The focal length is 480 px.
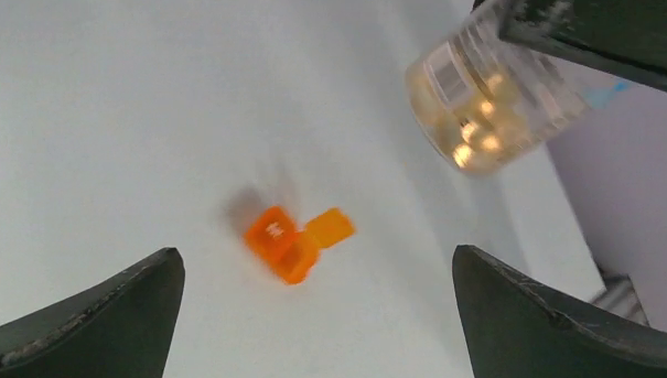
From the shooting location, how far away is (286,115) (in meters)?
0.453

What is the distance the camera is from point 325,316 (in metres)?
0.407

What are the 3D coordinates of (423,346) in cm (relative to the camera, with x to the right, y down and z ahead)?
(8.8, 15.5, 46.3)

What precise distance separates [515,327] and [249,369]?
0.955ft

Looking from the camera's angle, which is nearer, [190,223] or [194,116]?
[190,223]

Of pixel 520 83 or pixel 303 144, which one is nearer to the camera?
pixel 520 83

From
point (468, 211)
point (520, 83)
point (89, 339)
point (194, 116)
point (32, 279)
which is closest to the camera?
point (89, 339)

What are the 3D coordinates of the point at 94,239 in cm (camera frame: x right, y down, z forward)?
(-16.3, 3.5, 31.6)

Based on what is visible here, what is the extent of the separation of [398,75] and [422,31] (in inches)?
4.13

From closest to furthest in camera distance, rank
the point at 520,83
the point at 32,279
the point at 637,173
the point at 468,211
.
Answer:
1. the point at 520,83
2. the point at 32,279
3. the point at 468,211
4. the point at 637,173

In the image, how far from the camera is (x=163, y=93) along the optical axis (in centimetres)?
38.4

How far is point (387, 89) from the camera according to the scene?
557 millimetres

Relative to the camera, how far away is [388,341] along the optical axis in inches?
17.31

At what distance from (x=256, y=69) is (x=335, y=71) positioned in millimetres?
100

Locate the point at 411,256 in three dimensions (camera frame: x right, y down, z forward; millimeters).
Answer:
(80, 70, 492)

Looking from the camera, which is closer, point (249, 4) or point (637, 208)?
point (249, 4)

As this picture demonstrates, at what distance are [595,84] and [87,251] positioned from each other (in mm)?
305

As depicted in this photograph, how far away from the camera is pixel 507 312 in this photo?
0.347 ft

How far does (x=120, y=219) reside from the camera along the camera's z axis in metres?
0.331

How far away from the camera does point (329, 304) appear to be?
41.3cm

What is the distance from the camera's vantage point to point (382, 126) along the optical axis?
53.1 centimetres

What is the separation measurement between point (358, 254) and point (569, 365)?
374 millimetres
